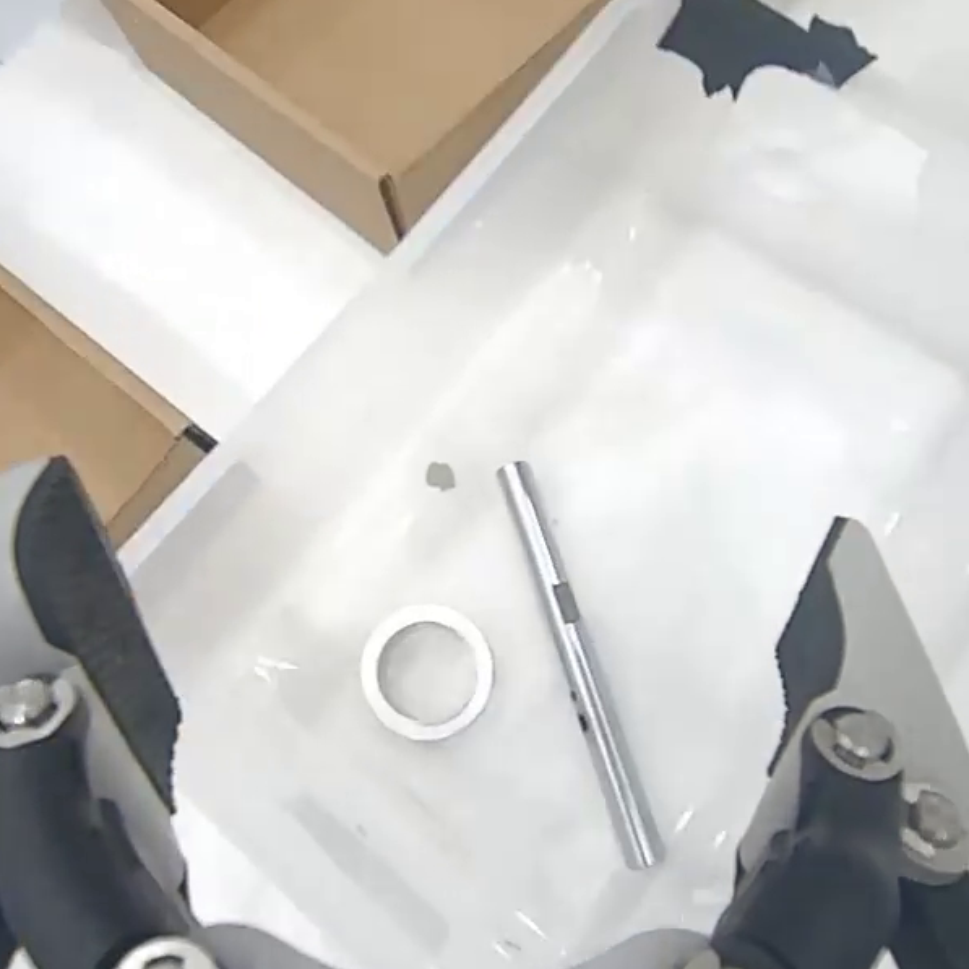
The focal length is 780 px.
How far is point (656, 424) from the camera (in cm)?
32.0
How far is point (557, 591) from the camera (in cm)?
29.9
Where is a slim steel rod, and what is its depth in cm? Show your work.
Location: (577, 659)
Endpoints: (515, 462), (648, 868)
Apparent size = √((648 - 515)² + (868 - 462)²) = 427 px
Actual size ≈ 15.7 cm
Distance from the camera = focal length · actual size / apparent size = 780 · 15.7 / 427 = 28.7 cm
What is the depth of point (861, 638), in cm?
9.8
